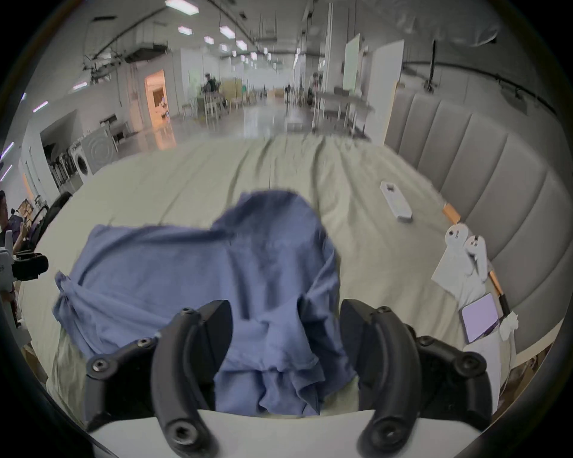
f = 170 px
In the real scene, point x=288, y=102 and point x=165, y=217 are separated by 6870 mm, point to point.
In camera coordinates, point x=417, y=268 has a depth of 254 mm.
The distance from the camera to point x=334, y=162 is 531 mm.
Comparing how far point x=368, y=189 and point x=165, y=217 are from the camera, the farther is point x=368, y=189.
